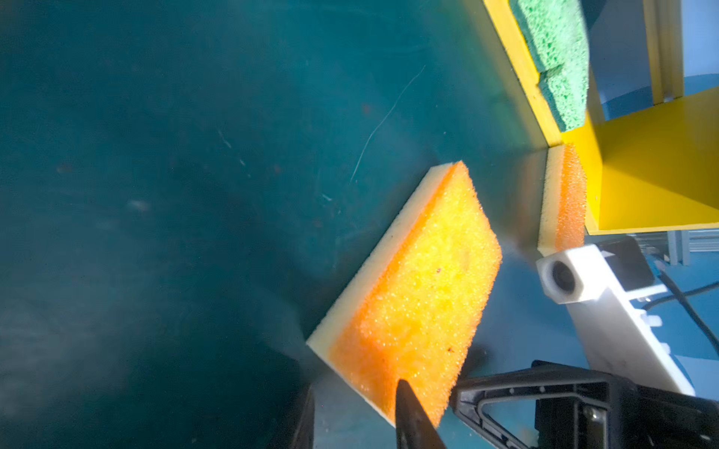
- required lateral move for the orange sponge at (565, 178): right
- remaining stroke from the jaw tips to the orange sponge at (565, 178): 192 mm
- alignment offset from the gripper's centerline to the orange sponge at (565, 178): 217 mm right, 32 mm up
